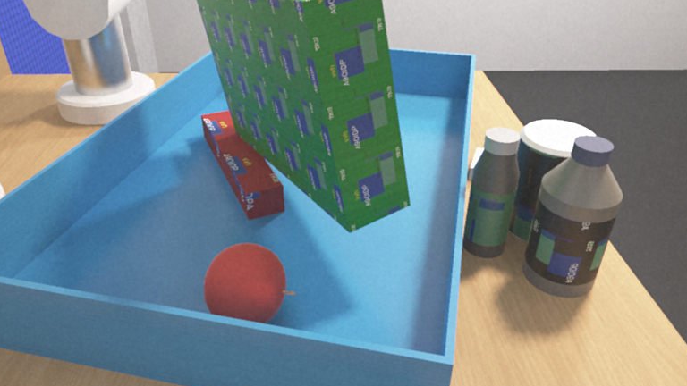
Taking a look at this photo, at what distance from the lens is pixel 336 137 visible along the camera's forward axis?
390 millimetres

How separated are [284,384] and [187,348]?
0.237 feet

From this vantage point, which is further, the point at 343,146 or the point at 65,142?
the point at 65,142

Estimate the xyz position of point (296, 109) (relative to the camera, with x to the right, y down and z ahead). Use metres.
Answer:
(-0.038, -0.067, 0.429)

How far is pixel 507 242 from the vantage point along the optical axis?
54.5 cm

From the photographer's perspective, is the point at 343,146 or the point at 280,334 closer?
the point at 280,334

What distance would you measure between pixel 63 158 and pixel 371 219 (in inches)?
12.77

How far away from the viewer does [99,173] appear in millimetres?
596

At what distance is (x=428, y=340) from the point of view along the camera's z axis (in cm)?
43.3

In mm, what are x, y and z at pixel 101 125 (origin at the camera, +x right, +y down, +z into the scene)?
(-348, -97, 772)

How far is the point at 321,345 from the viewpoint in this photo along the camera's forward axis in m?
0.342

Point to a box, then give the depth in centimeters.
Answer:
(311, 85), 38.0 centimeters

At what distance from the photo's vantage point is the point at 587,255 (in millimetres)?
452

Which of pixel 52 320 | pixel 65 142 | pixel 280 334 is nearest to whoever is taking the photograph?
pixel 280 334

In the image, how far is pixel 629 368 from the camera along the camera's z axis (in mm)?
414

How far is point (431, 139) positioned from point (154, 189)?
364mm

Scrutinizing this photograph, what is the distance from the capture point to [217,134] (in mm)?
667

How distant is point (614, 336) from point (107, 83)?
2.317 ft

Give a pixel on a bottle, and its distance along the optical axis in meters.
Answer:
(492, 194), 0.485 meters
